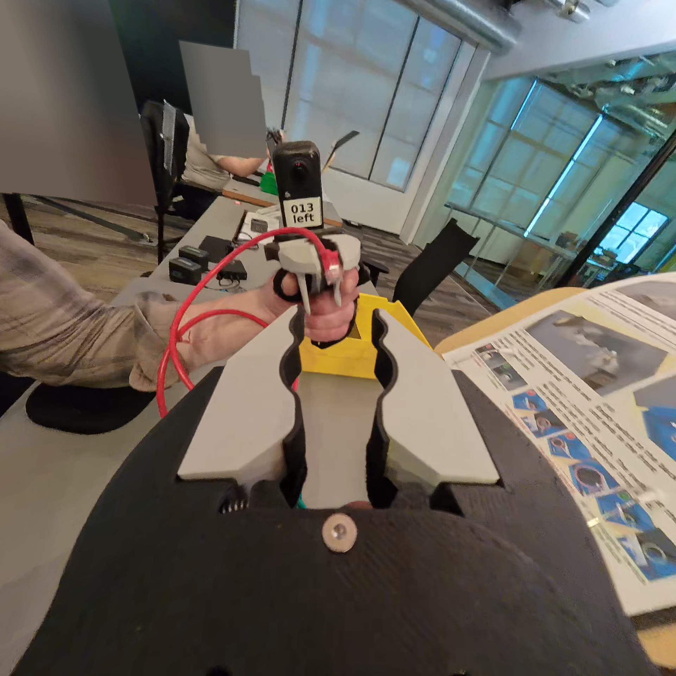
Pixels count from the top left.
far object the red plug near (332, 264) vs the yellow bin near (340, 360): The yellow bin
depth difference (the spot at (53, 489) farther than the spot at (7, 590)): 0.063 m
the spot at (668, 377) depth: 0.276 m
